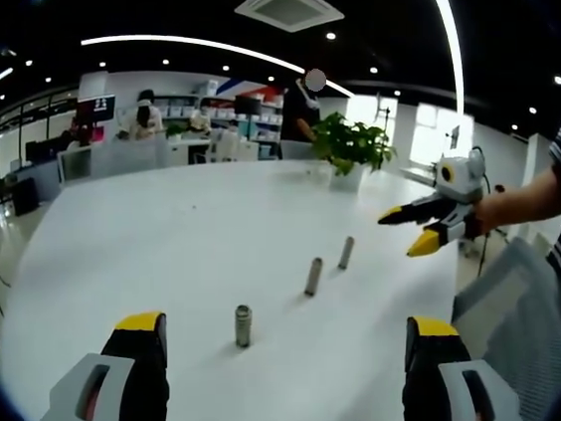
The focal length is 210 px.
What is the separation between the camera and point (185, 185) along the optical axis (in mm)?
712

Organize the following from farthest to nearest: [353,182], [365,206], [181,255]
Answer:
[353,182] > [365,206] > [181,255]

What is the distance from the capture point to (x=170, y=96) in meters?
3.913

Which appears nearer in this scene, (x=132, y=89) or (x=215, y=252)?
(x=215, y=252)

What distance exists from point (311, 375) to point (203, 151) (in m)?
3.154

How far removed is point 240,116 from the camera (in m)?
4.051

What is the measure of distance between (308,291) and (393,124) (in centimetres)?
539.1

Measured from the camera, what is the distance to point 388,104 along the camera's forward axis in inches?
170.40

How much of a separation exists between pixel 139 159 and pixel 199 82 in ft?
14.845

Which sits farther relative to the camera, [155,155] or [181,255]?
[155,155]

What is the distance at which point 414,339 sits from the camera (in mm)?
67

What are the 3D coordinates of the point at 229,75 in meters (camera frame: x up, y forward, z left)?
(3.457, 4.478, 1.342)

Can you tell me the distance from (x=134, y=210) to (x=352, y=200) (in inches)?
28.03

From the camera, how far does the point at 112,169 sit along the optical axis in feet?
2.737

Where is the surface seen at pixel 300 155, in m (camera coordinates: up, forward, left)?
(0.416, 1.561, -0.152)

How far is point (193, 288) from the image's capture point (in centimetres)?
25.9

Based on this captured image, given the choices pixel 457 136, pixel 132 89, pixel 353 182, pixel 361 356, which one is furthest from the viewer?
pixel 132 89

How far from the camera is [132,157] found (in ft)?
2.944

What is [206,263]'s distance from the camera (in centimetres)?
31.7

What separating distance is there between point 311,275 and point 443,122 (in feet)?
17.229

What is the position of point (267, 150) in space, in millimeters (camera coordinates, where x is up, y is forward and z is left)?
(1542, 5300, 355)

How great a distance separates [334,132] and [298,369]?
33.87 inches

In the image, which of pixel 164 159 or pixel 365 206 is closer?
pixel 365 206
